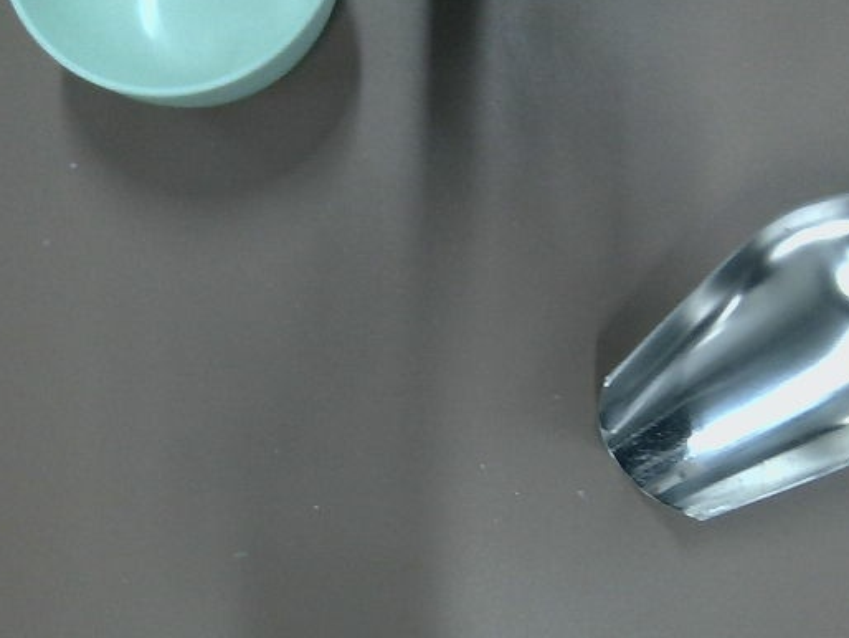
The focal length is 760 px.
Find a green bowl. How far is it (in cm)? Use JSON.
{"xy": [154, 47], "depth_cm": 33.5}
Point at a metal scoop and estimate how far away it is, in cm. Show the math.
Location: (825, 346)
Edge pixels: (753, 239), (843, 465)
Size in pixels = √((843 - 753)² + (465 - 239)²) = 243 px
Real size ≈ 9.6 cm
Depth = focal length × real size / size in pixels = 760 × 9.6 / 243 = 30.0 cm
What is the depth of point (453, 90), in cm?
33.6
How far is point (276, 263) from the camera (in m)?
0.339
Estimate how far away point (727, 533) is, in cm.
32.6
